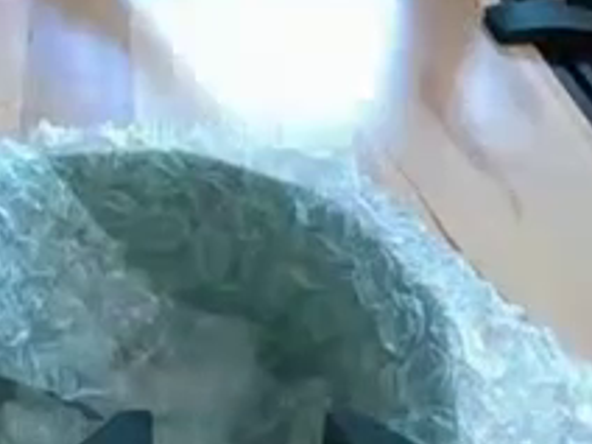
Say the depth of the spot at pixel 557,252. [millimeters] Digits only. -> 312
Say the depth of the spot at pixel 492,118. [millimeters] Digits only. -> 382
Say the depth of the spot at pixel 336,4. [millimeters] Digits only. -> 451
